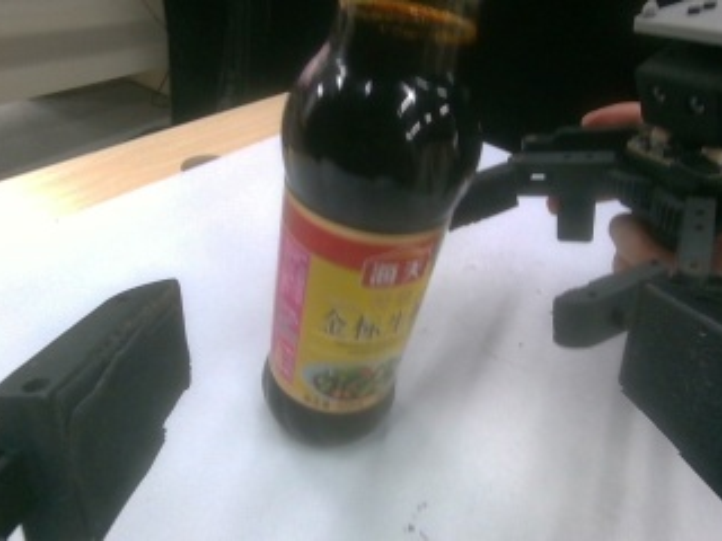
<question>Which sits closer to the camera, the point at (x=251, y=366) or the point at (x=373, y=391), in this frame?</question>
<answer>the point at (x=373, y=391)</answer>
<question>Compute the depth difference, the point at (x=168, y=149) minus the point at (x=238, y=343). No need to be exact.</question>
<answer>around 7 inches</answer>
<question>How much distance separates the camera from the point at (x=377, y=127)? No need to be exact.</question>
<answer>around 5 inches</answer>
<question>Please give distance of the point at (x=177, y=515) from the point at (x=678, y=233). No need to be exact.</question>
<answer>around 9 inches</answer>
